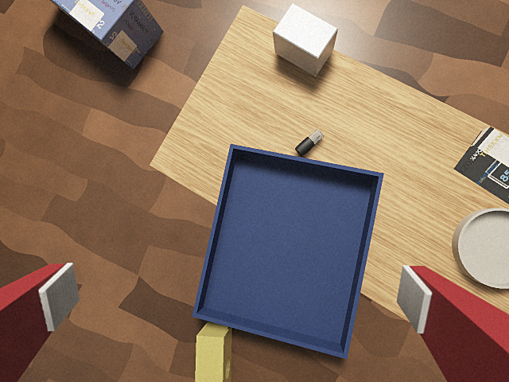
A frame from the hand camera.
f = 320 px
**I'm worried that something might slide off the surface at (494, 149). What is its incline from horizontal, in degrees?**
17

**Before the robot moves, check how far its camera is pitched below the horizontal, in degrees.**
82

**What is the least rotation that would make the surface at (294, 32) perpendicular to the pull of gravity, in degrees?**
0

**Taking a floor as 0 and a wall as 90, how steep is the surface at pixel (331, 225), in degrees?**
0

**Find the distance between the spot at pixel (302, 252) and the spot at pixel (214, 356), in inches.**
6

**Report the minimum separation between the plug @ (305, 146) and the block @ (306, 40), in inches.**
3

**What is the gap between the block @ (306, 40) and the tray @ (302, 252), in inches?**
4

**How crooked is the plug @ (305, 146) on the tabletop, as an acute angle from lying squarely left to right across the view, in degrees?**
41

